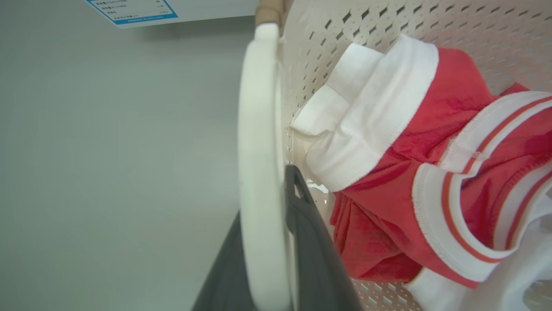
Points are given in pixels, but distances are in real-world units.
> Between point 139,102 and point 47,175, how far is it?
It's about 151 mm.
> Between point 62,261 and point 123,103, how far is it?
It's about 211 mm.
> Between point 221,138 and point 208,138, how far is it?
It's about 16 mm.
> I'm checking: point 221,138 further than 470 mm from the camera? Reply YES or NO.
NO
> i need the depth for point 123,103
Estimated at 254 mm.
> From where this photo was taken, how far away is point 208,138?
Looks like 253 mm.
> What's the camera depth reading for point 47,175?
Looks like 253 mm.
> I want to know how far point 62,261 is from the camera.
248 mm from the camera.
